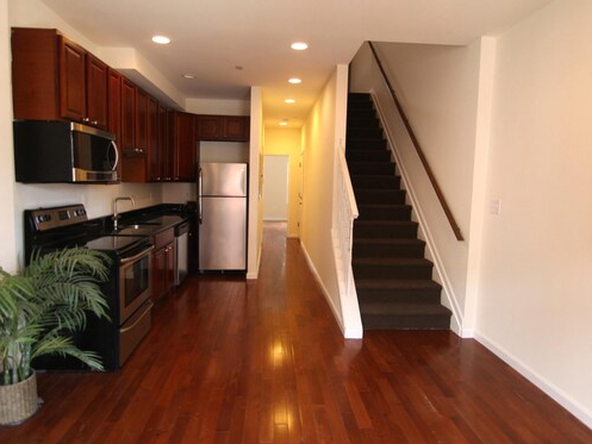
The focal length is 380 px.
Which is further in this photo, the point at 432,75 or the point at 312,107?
the point at 312,107

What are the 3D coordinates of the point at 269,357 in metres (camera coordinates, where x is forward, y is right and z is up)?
(2.99, -0.21, -1.06)

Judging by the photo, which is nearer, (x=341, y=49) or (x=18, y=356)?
(x=18, y=356)

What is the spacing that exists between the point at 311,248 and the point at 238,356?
3206mm

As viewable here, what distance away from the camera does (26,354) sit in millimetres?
2133

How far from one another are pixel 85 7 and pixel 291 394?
307 centimetres

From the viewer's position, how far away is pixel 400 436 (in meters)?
2.11

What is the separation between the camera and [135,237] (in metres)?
3.24

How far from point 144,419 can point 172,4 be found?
2.68 metres

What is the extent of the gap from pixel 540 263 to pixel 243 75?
3553 millimetres

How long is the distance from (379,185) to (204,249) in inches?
103

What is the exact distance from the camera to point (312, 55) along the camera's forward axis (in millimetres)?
3688

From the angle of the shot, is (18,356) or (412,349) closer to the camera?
(18,356)

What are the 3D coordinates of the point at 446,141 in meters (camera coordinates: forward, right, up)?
(3.75, 1.47, 0.79)

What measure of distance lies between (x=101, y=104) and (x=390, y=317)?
3.15m

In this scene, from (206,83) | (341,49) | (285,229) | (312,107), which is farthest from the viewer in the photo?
(285,229)

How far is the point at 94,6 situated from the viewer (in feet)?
8.91

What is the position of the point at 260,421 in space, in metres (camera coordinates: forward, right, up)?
(2.19, -0.20, -1.14)

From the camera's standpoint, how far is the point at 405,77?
4.86 m

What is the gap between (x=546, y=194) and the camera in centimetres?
260

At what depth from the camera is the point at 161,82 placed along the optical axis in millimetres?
4449

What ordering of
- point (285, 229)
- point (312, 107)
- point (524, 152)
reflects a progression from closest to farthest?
point (524, 152)
point (312, 107)
point (285, 229)

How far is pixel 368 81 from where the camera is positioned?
6.92 m
